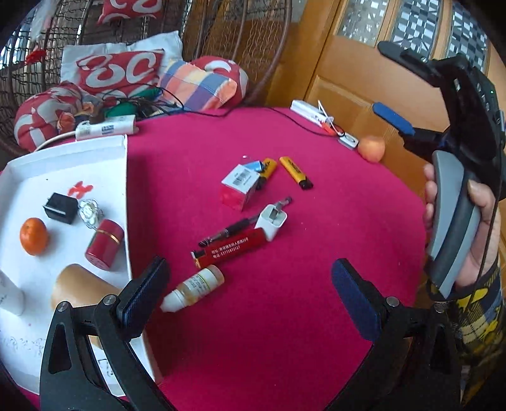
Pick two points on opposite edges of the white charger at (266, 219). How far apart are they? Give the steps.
Actual size ≈ 2.5 cm
Endpoints: (259, 215), (279, 228)
Size in the image = sqrt((279 - 259)^2 + (228 - 215)^2) = 24 px
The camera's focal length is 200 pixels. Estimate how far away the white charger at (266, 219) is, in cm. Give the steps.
Distance = focal length * actual size / size in the image = 200 * 2.5 / 24 = 20.8 cm
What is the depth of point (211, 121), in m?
0.408
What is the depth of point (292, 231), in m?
0.241
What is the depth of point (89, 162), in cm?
22.0
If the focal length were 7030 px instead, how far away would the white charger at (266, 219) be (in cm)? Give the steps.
Distance = focal length * actual size / size in the image = 7030 * 2.5 / 24 = 732.3 cm
